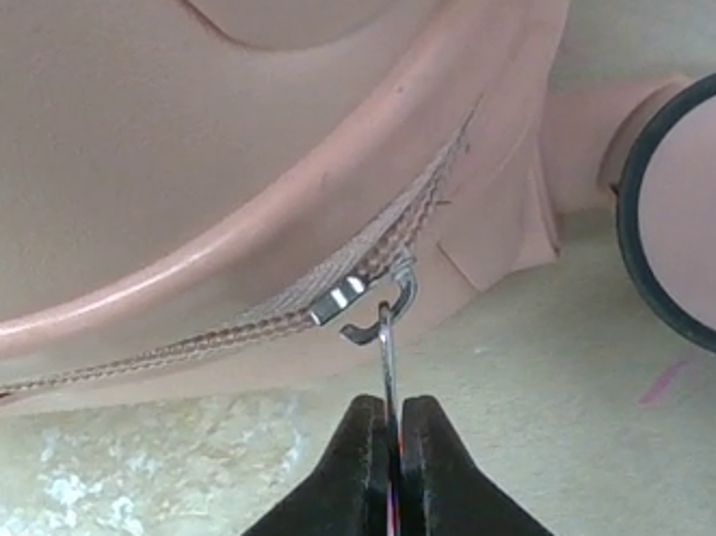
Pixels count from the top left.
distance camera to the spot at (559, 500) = 211mm
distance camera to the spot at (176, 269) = 104mm
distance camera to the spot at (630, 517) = 205mm
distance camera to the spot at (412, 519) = 96mm
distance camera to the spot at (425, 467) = 108mm
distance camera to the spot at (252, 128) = 98mm
